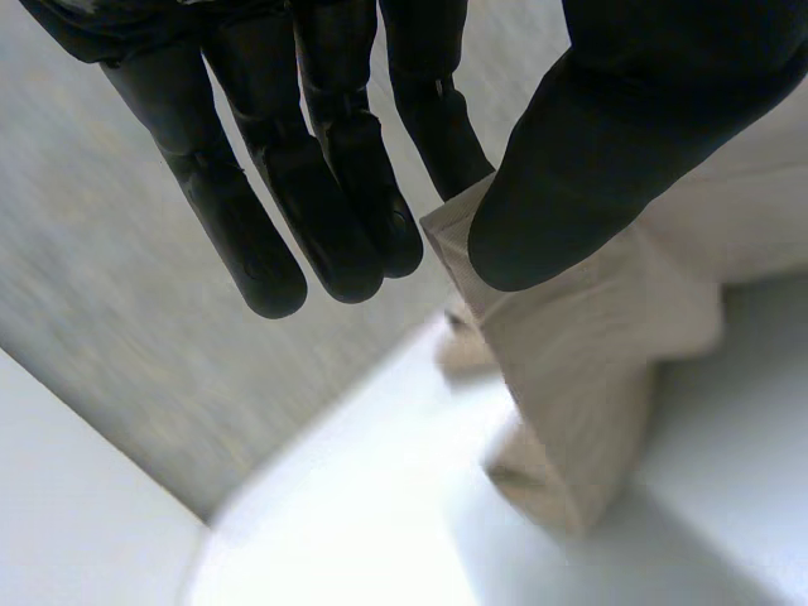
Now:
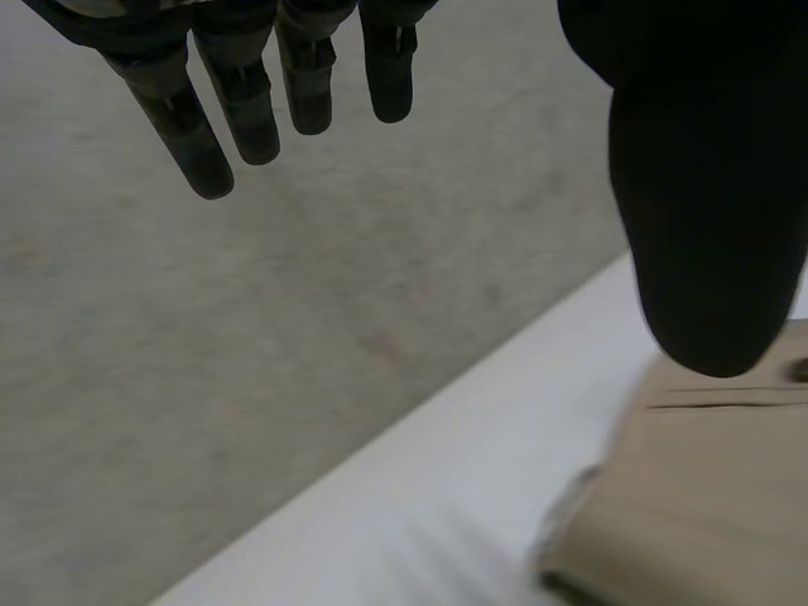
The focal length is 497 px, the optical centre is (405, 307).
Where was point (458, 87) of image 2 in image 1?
out of view
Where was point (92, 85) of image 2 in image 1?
out of view
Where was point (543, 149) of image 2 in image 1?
out of view
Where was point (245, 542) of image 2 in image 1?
[390, 362]
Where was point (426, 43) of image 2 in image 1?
out of view
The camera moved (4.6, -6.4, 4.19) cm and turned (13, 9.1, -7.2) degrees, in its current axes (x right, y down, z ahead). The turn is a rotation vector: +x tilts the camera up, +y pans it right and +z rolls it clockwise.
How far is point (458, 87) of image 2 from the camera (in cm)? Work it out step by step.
Match in image 1: out of view, so can't triangulate
Estimated depth ≈ 70.5 cm
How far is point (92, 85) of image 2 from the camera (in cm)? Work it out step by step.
Match in image 1: out of view, so can't triangulate
Estimated depth ≈ 55.5 cm
